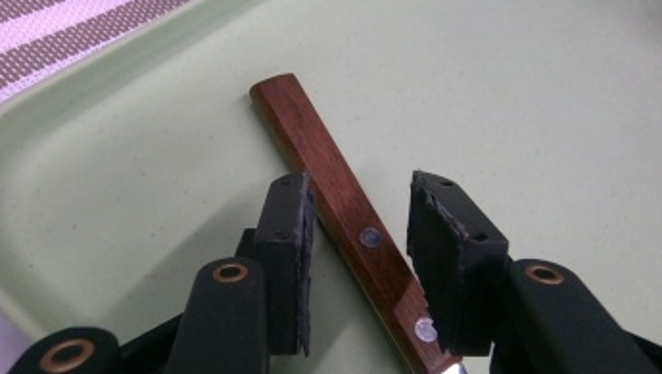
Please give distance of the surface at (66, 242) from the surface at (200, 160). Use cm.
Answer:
4.2 cm
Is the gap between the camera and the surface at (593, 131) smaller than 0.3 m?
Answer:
yep
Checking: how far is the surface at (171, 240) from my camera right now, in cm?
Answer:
11.4 cm
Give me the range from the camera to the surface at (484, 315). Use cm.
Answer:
7.6 cm
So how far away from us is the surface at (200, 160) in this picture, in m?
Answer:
0.127 m
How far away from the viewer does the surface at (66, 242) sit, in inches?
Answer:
4.2 in
